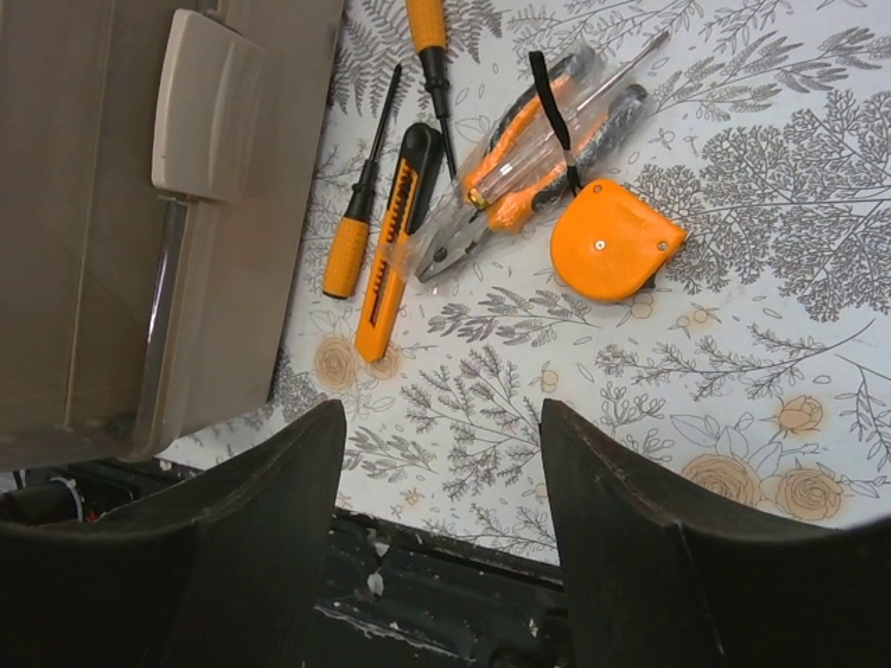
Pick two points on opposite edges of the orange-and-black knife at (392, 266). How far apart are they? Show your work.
True size ≈ 15.8 cm
Edge pixels: (369, 362), (428, 126)
Size in the image = √((428 - 369)² + (362 - 126)²) = 243 px
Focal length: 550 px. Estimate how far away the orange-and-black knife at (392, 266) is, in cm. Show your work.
Distance = focal length · true size / size in the image = 550 · 15.8 / 243 = 35.8 cm
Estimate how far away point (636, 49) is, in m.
0.294
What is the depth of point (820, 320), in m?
0.262
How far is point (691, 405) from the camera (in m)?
0.291
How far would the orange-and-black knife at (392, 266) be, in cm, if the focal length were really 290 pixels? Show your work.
Distance = focal length · true size / size in the image = 290 · 15.8 / 243 = 18.9 cm
